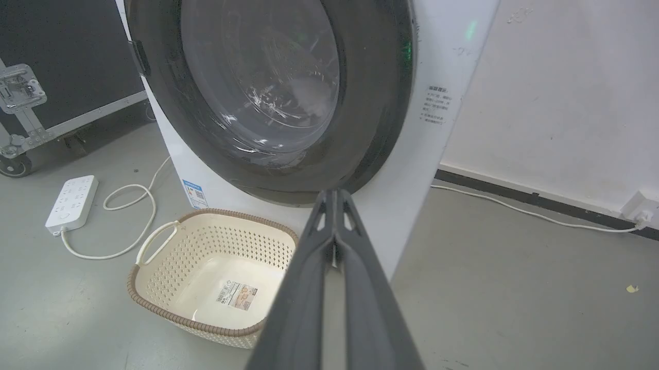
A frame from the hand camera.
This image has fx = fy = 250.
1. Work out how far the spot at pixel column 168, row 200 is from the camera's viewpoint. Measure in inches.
Roughly 33.4 inches.
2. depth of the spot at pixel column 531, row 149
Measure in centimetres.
Roughly 80.7 centimetres.
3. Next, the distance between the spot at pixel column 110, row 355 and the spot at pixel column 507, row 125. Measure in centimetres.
Roughly 121.4 centimetres.
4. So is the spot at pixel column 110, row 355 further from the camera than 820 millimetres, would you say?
No.
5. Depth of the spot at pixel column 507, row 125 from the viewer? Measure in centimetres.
Roughly 79.9 centimetres.
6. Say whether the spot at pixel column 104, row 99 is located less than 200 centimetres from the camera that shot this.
Yes.
